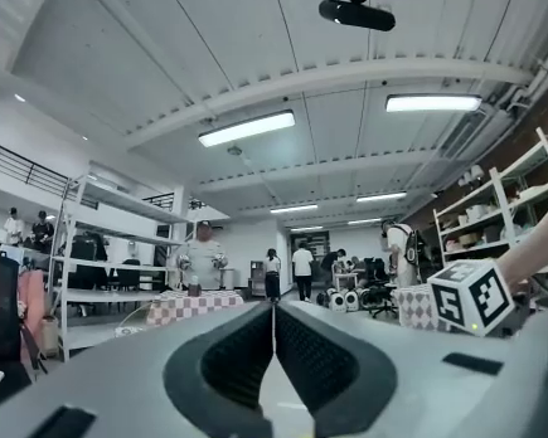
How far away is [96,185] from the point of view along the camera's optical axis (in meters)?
1.662

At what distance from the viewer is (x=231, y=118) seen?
229.2 cm

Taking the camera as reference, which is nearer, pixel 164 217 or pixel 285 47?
pixel 285 47

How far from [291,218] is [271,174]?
92.74 inches

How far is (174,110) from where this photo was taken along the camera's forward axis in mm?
2036

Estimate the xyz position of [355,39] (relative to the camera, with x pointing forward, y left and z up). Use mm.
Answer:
(1249, -764, 1640)

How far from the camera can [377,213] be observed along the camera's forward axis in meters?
5.262

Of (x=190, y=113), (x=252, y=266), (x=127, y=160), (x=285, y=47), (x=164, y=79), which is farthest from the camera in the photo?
(x=252, y=266)

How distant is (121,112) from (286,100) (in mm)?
2196

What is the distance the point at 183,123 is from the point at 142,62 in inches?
33.69

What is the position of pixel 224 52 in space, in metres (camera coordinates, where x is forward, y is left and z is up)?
(1.383, 0.460, 1.560)

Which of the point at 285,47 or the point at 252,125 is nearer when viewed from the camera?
the point at 285,47

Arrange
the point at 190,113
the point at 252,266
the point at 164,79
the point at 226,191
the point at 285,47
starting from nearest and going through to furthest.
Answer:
the point at 285,47, the point at 164,79, the point at 190,113, the point at 226,191, the point at 252,266

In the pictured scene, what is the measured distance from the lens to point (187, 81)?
165.3 centimetres

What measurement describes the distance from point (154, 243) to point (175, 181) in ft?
4.490

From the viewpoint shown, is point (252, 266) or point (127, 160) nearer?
point (127, 160)

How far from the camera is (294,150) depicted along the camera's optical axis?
10.091 feet

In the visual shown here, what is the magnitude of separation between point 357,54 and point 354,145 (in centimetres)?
164.8

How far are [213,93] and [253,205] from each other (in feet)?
12.608

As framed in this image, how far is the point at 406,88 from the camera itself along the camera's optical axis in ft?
5.660

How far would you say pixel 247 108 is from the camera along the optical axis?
2.138 meters

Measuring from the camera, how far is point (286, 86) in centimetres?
164.5

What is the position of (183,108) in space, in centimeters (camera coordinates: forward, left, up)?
(202.2, 113.7, 137.1)
